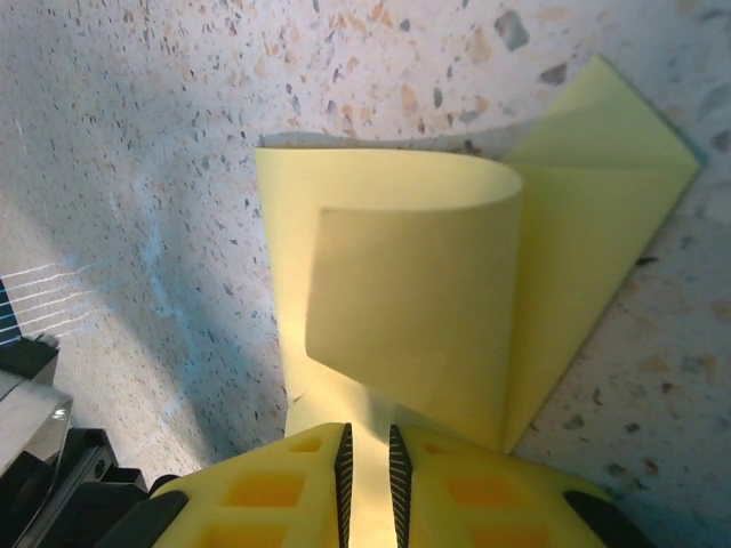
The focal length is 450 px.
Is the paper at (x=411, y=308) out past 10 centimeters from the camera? No.
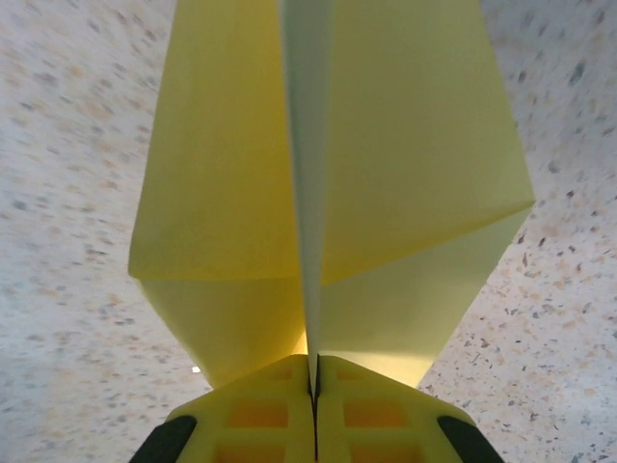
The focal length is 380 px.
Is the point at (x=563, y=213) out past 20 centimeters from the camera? No.
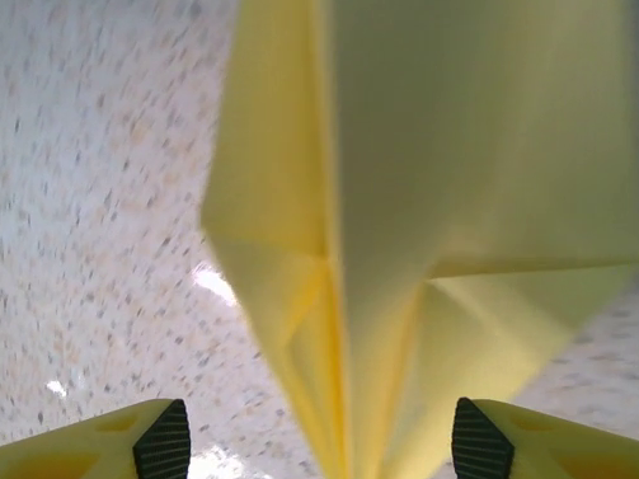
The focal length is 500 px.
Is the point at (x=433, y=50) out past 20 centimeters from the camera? No.
